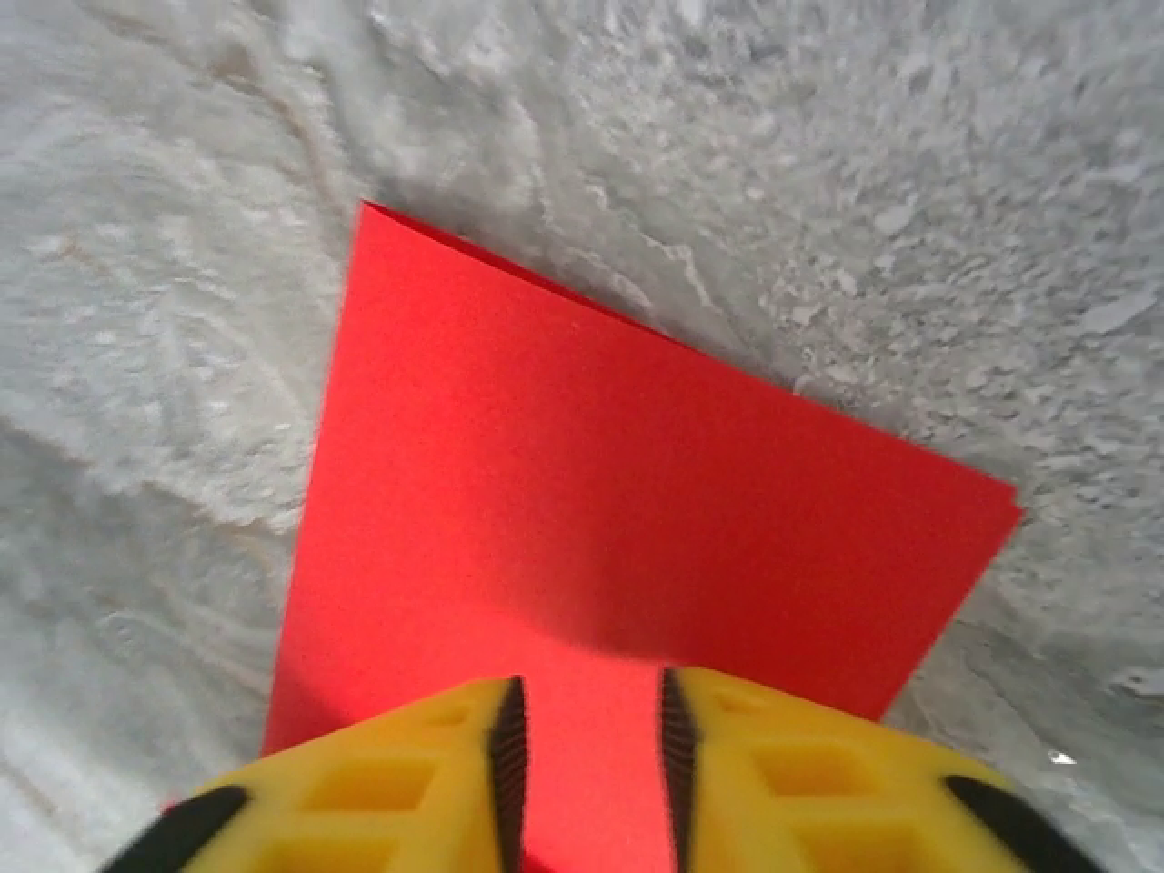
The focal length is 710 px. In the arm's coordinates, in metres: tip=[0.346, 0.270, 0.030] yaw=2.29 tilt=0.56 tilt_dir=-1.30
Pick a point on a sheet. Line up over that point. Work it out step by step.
Sheet: pixel (619, 473)
Going straight down, the gripper lands at: (631, 665)
Offset right in the picture ~ -0.001 m
Offset up in the picture ~ 0.029 m
Picture right, in the arm's axes = (cos(yaw), sin(yaw)) = (cos(2.29), sin(2.29)) = (-0.659, 0.752)
Picture up, in the arm's axes = (-sin(yaw), cos(yaw)) = (-0.752, -0.659)
Move = offset right * picture right + offset up * picture up = -0.001 * (-0.659, 0.752) + 0.029 * (-0.752, -0.659) = (-0.021, -0.020) m
Target = tip + move = (0.346, 0.270) + (-0.021, -0.020) = (0.325, 0.250) m
Distance to move = sqrt((-0.021)**2 + (-0.020)**2) = 0.029 m
Lined up to begin with (within 0.02 m)? 0.029 >= 0.02, so no
